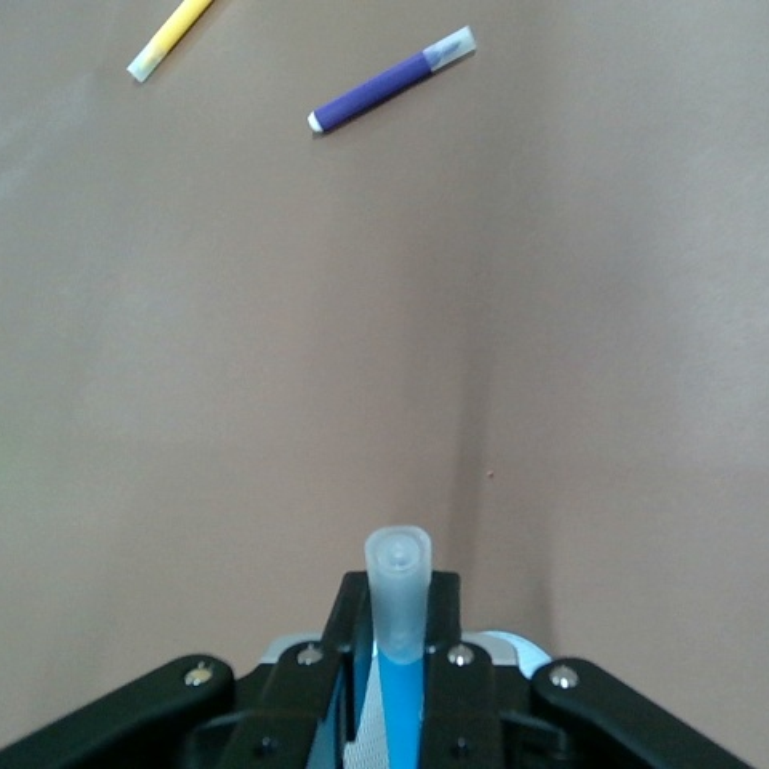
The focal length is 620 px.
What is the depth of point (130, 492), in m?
0.41
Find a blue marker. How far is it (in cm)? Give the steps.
Position in the image: (454, 47)
Endpoints: (311, 126), (472, 37)
Size in pixels = √((472 − 311)² + (126 − 37)²) = 184 px
Real size ≈ 13.1 cm
Distance from the camera = focal length × real size ÷ size in pixels = 620 × 13.1 ÷ 184 = 44.1 cm
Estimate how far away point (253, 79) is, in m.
0.51
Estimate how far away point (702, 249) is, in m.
0.34
